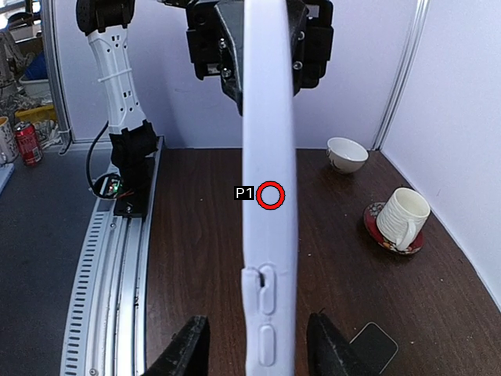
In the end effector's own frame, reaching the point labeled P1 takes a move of 2 mm right, 62 mm up and 12 mm back.
